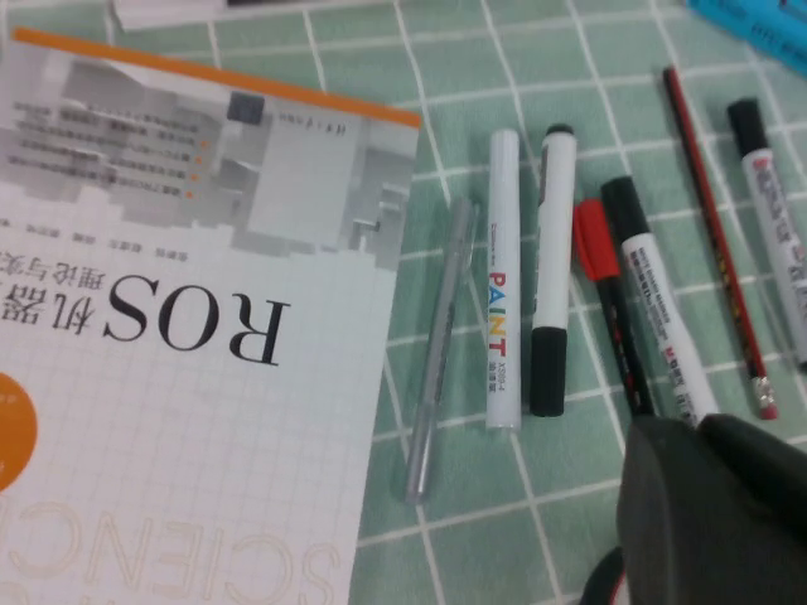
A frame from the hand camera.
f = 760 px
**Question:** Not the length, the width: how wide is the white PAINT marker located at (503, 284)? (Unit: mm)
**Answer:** 14 mm

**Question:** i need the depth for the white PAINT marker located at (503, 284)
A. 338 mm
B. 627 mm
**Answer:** A

